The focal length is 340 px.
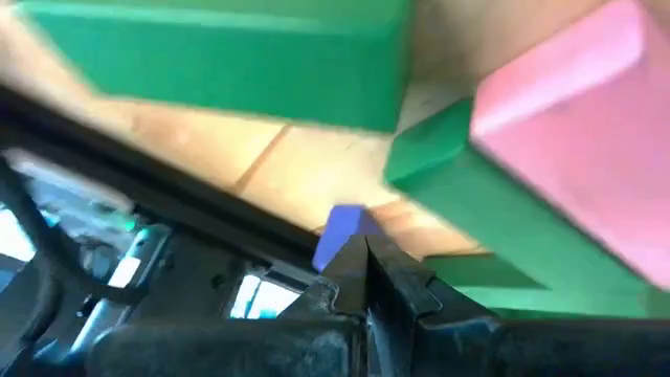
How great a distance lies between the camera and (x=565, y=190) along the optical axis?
63mm

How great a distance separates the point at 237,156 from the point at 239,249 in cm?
4.8

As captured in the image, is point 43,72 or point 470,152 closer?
point 470,152

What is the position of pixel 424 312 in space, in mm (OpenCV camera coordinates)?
(15, 22, 60)

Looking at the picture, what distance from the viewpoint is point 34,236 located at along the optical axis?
0.394ft

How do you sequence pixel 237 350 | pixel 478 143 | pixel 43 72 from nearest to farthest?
1. pixel 237 350
2. pixel 478 143
3. pixel 43 72

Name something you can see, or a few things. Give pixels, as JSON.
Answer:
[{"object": "small blue block", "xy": [340, 233]}]

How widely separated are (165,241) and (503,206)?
13.9 cm

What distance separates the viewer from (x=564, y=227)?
7.4 cm

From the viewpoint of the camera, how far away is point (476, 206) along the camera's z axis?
76 millimetres

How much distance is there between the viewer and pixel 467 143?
6.1 cm

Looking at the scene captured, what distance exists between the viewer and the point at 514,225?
7.9 cm

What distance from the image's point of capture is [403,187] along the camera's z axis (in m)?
0.077

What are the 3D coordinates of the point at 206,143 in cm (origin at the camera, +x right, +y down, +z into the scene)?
(-4.4, -1.6, 11.4)

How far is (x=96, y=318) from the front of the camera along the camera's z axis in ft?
0.462

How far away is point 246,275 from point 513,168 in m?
0.117

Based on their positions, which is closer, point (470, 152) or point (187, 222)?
point (470, 152)

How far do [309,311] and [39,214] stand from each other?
0.406 ft
